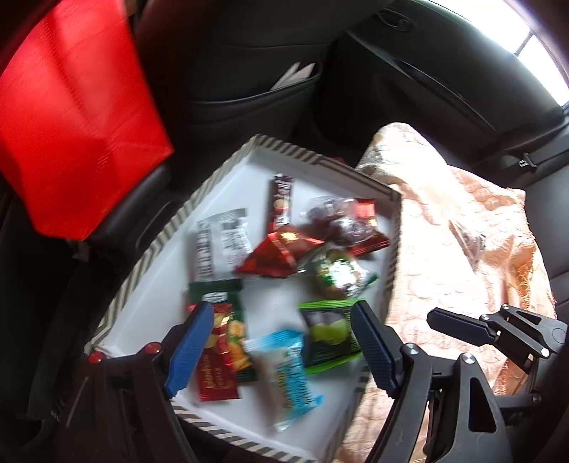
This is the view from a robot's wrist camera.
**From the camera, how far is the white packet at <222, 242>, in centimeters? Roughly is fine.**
About 20 cm from the camera.

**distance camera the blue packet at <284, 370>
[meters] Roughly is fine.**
Approximately 0.15 m.

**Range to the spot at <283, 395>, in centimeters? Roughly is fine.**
It's 14 cm away.

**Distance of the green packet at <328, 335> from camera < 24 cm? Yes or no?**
Yes.

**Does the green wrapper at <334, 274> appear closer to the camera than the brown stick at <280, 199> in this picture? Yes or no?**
Yes.

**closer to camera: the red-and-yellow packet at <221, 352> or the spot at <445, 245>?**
Pretty sure it's the red-and-yellow packet at <221, 352>.

